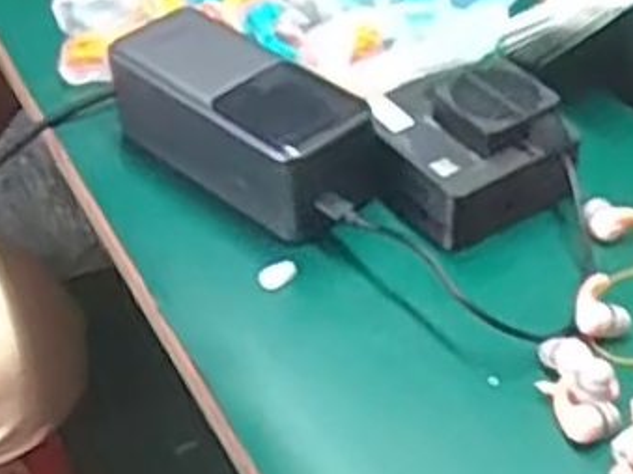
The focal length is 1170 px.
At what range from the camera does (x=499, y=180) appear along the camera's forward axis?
49.3 centimetres

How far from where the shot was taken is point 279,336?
1.547ft

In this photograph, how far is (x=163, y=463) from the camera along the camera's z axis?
4.422 ft

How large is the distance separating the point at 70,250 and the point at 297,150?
3.894 feet

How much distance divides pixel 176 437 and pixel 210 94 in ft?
2.979

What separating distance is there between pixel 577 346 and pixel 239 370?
5.13 inches

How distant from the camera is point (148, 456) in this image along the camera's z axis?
135.0 centimetres

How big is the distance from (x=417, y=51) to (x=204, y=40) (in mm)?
99

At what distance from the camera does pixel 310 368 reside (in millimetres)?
457

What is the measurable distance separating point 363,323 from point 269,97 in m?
0.110

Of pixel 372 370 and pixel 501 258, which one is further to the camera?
pixel 501 258

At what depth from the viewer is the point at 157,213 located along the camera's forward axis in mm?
541

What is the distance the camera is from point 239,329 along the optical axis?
47.7 centimetres

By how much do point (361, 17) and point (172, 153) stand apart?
112 millimetres

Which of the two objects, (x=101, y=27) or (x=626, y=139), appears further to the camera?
(x=101, y=27)

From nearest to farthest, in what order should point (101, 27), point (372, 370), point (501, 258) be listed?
1. point (372, 370)
2. point (501, 258)
3. point (101, 27)

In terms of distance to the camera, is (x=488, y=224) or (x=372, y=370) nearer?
(x=372, y=370)

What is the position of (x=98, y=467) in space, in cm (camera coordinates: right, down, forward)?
(-25.4, 26.9, 135.1)

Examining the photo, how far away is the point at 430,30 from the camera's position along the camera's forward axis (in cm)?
56.7

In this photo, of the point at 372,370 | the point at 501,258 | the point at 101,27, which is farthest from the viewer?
the point at 101,27

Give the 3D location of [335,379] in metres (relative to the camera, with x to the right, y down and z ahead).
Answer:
(0.007, 0.055, 0.452)

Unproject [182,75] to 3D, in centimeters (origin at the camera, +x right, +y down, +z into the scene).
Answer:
(-5.9, -7.0, 51.1)

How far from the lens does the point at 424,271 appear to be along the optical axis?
47.8 cm
